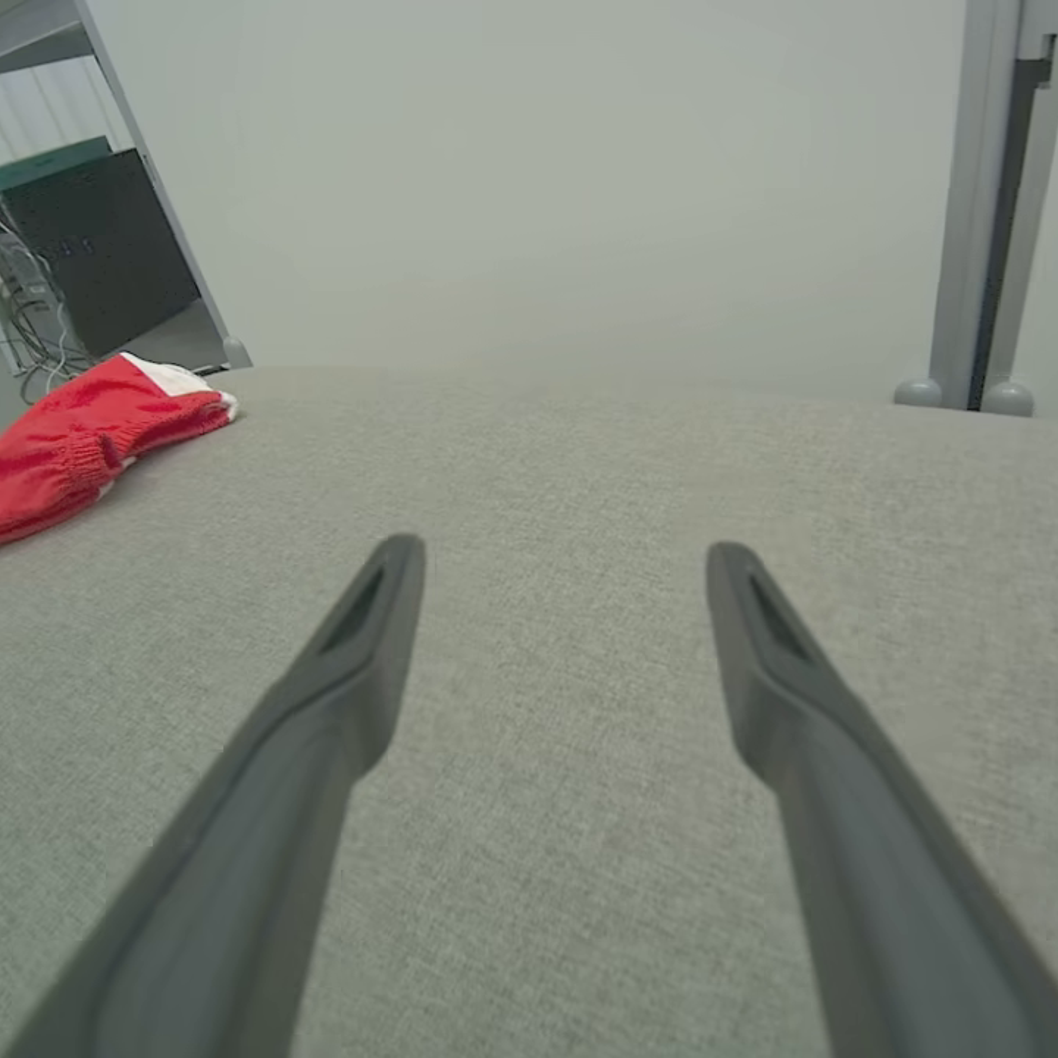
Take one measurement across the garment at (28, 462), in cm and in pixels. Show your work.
Actual span ≈ 6.2 cm
Endpoints: (9, 426), (61, 522)
Span in pixels = √((61 − 9)² + (522 − 426)²) = 109 px
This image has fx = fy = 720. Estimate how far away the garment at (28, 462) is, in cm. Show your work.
Distance = focal length × actual span / span in pixels = 720 × 6.2 / 109 = 41.0 cm
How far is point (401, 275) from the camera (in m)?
0.85
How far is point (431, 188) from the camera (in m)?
0.76
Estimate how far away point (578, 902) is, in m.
0.18
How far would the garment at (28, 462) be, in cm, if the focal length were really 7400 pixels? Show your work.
Distance = focal length × actual span / span in pixels = 7400 × 6.2 / 109 = 420.9 cm
